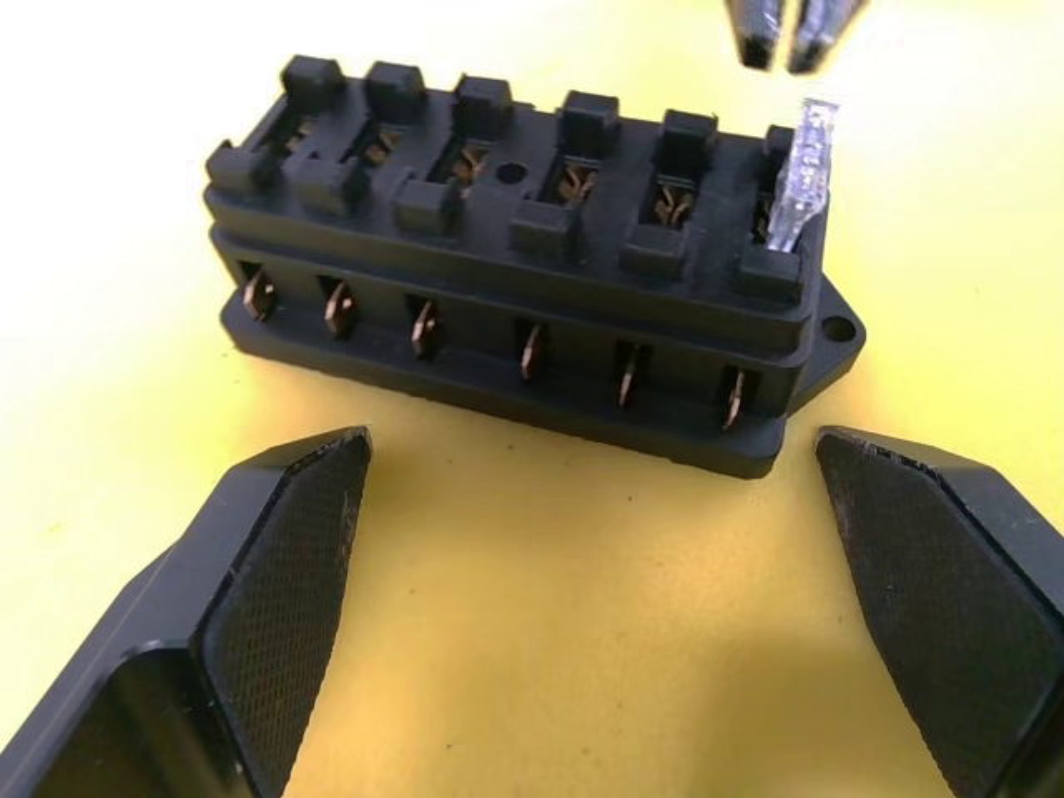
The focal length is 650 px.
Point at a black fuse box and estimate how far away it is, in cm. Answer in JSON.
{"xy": [567, 273], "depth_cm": 8.4}
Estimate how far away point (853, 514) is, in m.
0.088
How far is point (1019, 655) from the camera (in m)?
0.060
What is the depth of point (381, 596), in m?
0.094
